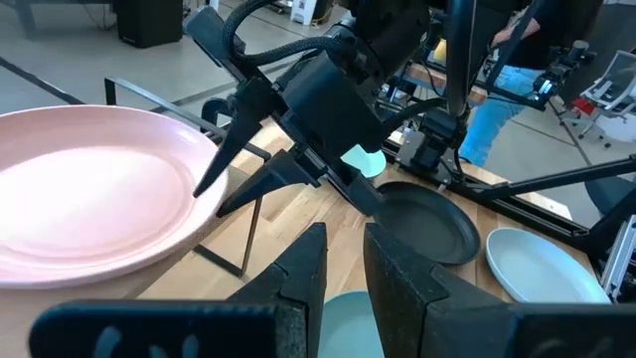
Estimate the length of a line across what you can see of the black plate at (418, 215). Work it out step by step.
Real size ≈ 19.5 cm
Opposite edges: (378, 188), (475, 255)
Size in pixels = √((475 - 378)² + (255 - 188)²) = 118 px
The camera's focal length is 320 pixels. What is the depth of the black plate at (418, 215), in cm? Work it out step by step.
Distance from the camera = focal length · real size / size in pixels = 320 · 19.5 / 118 = 52.9 cm
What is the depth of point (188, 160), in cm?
30.7
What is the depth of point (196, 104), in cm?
239.4
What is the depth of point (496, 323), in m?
0.04
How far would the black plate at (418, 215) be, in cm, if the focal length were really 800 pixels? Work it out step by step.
Distance from the camera = focal length · real size / size in pixels = 800 · 19.5 / 118 = 132.2 cm
